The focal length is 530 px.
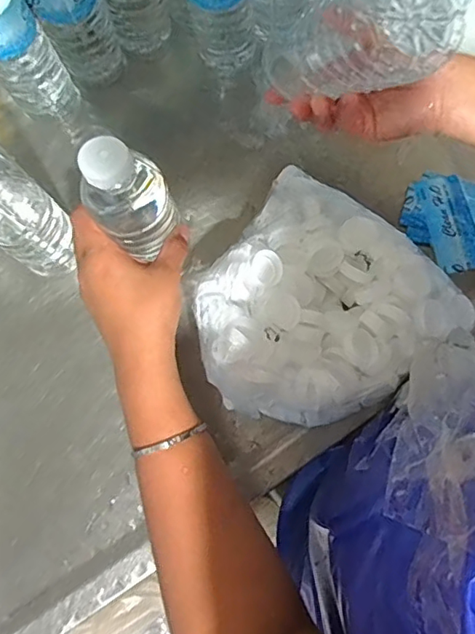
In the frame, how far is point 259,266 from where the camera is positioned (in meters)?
0.45

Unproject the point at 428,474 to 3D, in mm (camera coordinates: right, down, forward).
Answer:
(86, 70, 240)

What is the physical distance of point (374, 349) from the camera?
0.45m

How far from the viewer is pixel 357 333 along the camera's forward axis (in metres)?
0.45

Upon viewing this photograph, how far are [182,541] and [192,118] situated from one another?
40.5 centimetres

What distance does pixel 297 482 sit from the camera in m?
0.61

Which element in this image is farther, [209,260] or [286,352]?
[209,260]

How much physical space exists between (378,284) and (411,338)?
0.05 metres

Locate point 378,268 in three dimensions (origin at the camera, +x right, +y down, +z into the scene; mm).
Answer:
(124, -43, 458)

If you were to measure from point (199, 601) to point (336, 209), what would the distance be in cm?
32.0

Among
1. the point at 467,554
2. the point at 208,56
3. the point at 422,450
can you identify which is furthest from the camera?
the point at 208,56

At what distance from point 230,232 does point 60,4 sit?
9.86 inches

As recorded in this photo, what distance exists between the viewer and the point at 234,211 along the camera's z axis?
1.756ft

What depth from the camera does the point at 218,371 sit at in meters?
0.43

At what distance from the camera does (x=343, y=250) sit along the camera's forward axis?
46.2 centimetres

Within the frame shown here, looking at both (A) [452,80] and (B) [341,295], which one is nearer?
(A) [452,80]

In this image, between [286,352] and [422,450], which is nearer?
[422,450]

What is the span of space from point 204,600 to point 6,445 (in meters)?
0.27

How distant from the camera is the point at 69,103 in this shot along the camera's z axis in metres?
0.56

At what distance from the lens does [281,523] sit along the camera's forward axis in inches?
24.96

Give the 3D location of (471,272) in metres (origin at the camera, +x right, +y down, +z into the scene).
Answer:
(0.227, -0.044, 0.503)

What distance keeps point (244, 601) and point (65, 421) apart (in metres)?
0.26

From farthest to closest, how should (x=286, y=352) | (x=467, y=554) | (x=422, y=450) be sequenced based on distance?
(x=286, y=352) → (x=422, y=450) → (x=467, y=554)
